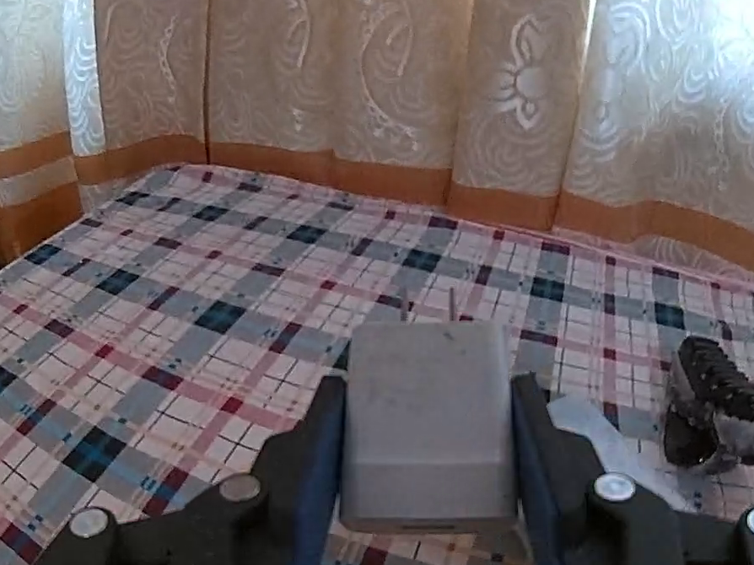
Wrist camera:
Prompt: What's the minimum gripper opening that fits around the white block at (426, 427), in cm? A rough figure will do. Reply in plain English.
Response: The real width of the white block at (426, 427) is roughly 4 cm.

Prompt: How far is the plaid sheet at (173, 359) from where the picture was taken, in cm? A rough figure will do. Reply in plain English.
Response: From where the picture was taken, the plaid sheet at (173, 359) is about 23 cm away.

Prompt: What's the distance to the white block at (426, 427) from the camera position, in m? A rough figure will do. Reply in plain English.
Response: Along the camera's viewing axis, the white block at (426, 427) is 0.10 m out.

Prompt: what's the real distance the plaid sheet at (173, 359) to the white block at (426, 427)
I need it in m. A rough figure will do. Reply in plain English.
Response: Straight-line distance, the plaid sheet at (173, 359) to the white block at (426, 427): 0.18 m.

